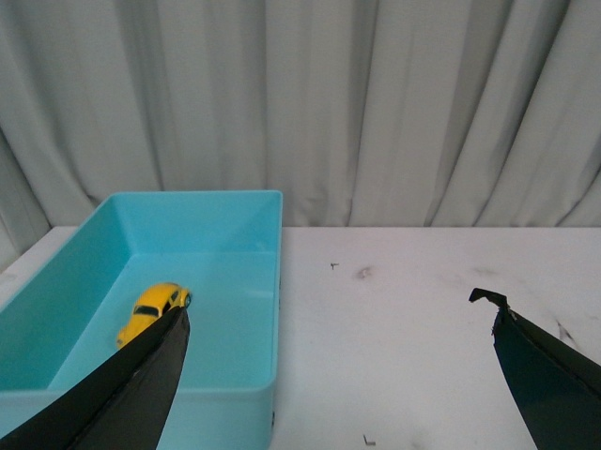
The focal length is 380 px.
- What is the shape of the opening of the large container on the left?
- Roughly rectangular
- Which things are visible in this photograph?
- A yellow toy car in a turquoise box, a white table surface, a pale curtain and two dark gripper fingers are visible.
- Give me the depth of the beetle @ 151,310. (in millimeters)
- Its depth is about 386 mm.
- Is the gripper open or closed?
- It is open.
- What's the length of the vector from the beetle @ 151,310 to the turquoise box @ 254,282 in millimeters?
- About 153 mm.
